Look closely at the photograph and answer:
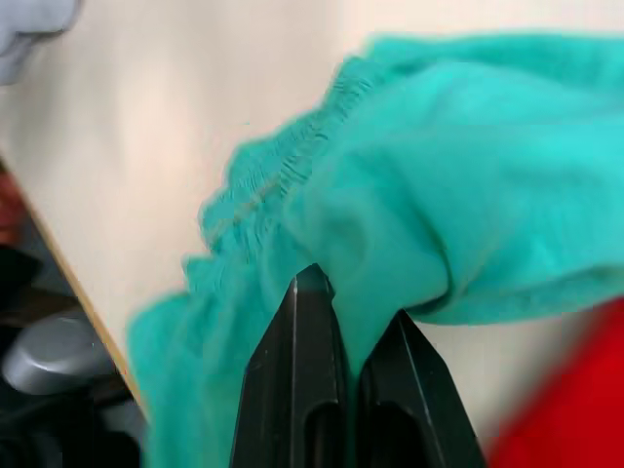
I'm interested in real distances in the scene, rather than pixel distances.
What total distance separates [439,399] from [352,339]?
0.65 inches

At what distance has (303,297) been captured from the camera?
0.237ft

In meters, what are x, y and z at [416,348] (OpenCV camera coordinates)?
(0.018, 0.020, 0.065)

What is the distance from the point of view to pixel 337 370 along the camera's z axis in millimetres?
60

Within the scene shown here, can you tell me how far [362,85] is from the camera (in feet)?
0.520

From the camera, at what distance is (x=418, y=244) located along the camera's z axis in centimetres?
6.9

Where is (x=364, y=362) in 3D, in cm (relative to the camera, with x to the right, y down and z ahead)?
(0.9, 2.2, 6.4)

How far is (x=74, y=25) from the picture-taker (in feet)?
1.196

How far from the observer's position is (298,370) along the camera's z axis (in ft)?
0.196

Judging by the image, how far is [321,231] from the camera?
0.266 ft

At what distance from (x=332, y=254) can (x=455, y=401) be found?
0.107ft

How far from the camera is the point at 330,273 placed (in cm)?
7.5

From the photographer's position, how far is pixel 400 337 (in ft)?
0.214

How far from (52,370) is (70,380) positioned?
0.022m

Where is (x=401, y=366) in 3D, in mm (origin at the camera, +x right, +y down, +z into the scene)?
(14, 22, 62)

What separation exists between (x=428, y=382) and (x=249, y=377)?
2.9 cm
